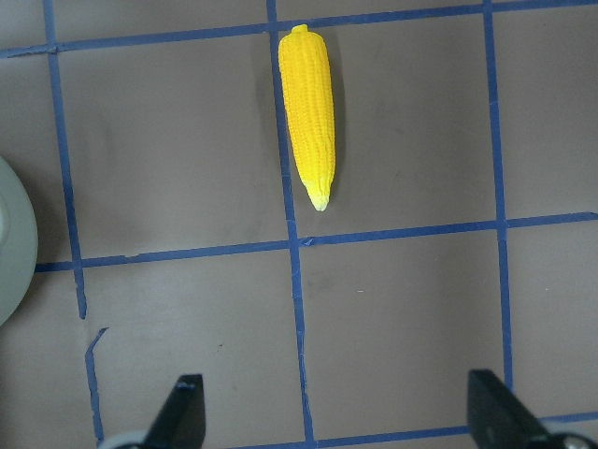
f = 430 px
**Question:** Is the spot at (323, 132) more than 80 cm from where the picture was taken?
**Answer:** Nope.

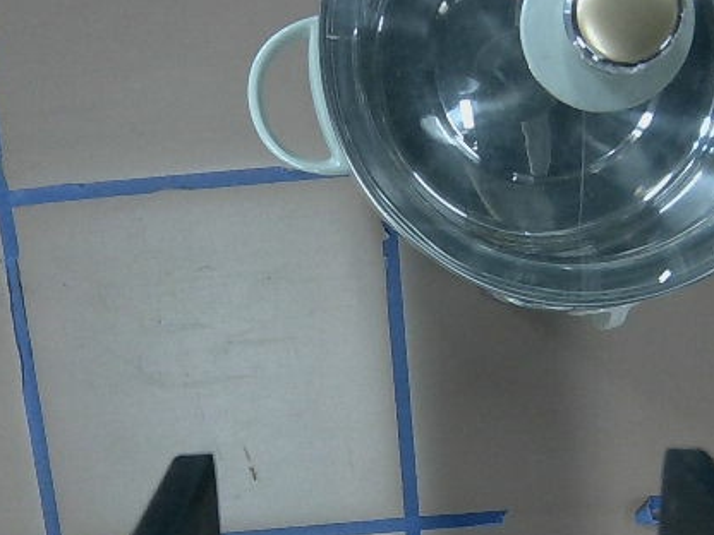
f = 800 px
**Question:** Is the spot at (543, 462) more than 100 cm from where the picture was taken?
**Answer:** Nope.

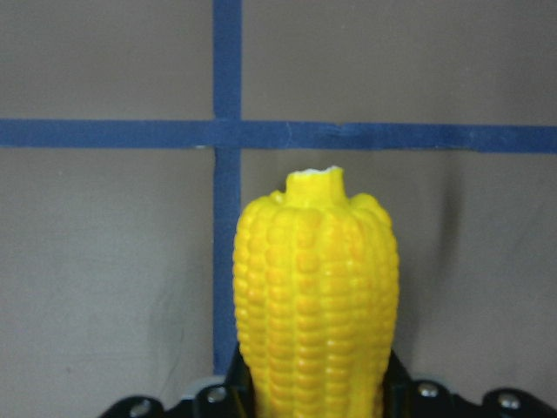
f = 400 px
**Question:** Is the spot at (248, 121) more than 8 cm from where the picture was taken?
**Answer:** Yep.

